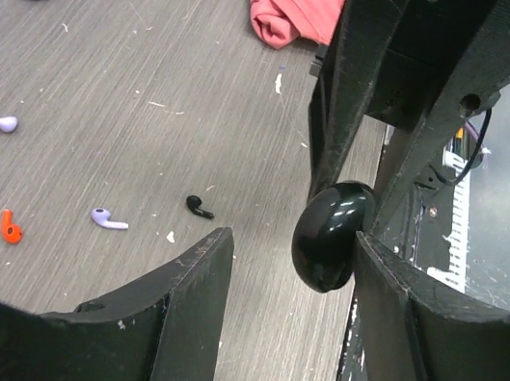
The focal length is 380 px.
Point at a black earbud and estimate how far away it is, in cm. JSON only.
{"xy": [195, 206], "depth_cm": 37.2}
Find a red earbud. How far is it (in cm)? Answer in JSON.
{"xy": [7, 226], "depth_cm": 31.1}
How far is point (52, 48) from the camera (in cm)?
40.1
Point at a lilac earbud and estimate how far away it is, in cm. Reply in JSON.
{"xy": [108, 217], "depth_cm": 34.8}
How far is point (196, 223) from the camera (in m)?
0.371
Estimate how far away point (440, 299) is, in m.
0.080
